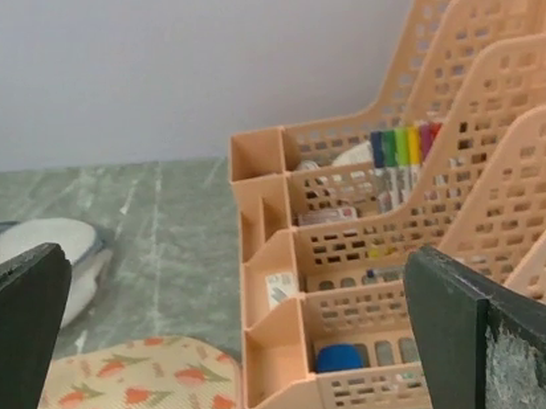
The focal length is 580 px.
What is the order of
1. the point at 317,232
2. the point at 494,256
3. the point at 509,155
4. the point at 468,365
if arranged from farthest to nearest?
the point at 317,232 > the point at 494,256 > the point at 509,155 > the point at 468,365

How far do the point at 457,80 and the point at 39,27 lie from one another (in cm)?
49.1

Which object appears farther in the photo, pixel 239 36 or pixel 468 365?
pixel 239 36

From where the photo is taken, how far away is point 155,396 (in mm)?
529

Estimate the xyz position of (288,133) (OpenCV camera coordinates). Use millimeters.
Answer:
(18, -87, 696)

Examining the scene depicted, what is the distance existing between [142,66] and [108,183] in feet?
0.621

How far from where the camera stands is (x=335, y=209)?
678mm

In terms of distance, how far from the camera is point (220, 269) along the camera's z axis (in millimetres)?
682

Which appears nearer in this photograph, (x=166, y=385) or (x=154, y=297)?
(x=166, y=385)

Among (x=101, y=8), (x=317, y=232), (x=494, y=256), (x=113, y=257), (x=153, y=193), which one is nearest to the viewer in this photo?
(x=494, y=256)

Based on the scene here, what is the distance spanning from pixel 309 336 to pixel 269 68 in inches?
12.91

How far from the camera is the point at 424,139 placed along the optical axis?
1.936 ft

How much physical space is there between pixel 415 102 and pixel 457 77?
47 mm

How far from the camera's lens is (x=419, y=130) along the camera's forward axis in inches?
23.15

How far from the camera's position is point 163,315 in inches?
25.62

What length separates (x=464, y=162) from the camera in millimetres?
531

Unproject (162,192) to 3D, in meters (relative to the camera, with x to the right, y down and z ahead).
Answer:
(-0.152, -0.017, 0.783)

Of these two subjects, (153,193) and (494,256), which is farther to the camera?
(153,193)

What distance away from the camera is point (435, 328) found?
125mm

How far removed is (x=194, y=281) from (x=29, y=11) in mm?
377

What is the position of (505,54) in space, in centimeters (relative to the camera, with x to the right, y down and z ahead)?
(18.0, -11.6, 44.5)

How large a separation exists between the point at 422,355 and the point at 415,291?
1.5cm

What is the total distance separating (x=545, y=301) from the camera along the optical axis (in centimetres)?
40.6
